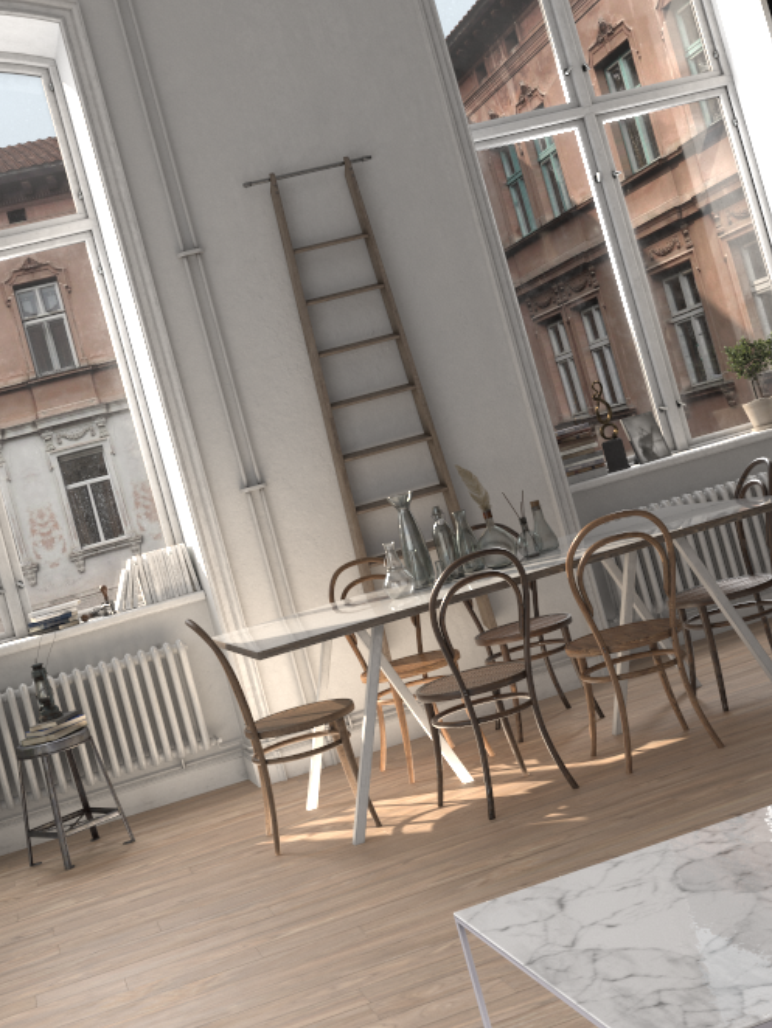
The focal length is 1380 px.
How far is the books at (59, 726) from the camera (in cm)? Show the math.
Edges: (24, 737), (87, 721)
True size ≈ 28.7 cm
Size in the image = √((87 − 24)² + (737 − 721)²) = 65 px
Depth = focal length × true size ÷ size in the image = 1380 × 28.7 ÷ 65 = 609.3 cm
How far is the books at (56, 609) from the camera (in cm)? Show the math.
Edges: (28, 615), (79, 605)
True size ≈ 24.8 cm
Size in the image = √((79 − 28)² + (615 − 605)²) = 52 px
Depth = focal length × true size ÷ size in the image = 1380 × 24.8 ÷ 52 = 658.2 cm
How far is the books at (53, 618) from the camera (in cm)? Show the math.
Edges: (28, 623), (77, 613)
True size ≈ 24.3 cm
Size in the image = √((77 − 28)² + (623 − 613)²) = 50 px
Depth = focal length × true size ÷ size in the image = 1380 × 24.3 ÷ 50 = 670.7 cm
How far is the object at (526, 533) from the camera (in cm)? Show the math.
Edges: (504, 491), (529, 557)
True size ≈ 28.6 cm
Size in the image = √((529 − 504)² + (557 − 491)²) = 71 px
Depth = focal length × true size ÷ size in the image = 1380 × 28.6 ÷ 71 = 555.9 cm
